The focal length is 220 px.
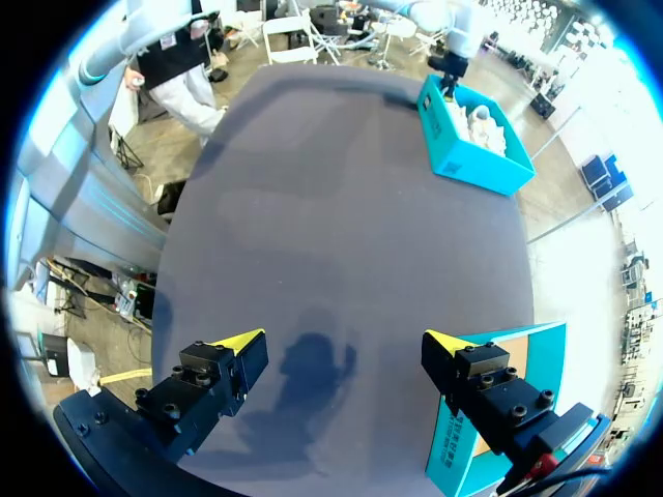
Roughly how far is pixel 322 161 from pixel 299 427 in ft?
1.914

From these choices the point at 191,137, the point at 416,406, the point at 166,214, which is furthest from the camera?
the point at 191,137

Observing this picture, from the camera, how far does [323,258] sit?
42.0 centimetres

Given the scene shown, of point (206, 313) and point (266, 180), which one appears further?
point (266, 180)

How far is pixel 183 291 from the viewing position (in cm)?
36.1

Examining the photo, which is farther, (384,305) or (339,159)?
(339,159)

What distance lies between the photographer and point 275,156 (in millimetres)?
480

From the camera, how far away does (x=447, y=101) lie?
514 millimetres

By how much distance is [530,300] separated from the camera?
0.451 meters

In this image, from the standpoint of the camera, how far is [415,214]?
47.4 centimetres

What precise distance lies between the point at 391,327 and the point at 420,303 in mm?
77

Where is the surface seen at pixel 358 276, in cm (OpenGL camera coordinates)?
(2.5, -4.3, -41.7)

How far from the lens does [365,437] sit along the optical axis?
1.049 ft

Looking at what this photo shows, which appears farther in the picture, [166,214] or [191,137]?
[191,137]

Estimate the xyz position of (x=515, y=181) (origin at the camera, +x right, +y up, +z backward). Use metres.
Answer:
(0.495, 0.213, -0.470)

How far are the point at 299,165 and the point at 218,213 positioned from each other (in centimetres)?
22.1

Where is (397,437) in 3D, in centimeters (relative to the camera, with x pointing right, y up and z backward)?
(10.6, -37.8, -32.4)

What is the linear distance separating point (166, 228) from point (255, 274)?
0.679m

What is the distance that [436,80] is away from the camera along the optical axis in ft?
1.684

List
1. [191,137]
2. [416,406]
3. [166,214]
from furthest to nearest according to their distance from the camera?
[191,137] > [166,214] > [416,406]

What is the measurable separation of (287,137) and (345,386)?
59.6 cm

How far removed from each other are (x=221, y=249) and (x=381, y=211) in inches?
13.85

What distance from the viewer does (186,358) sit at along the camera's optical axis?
0.059 meters
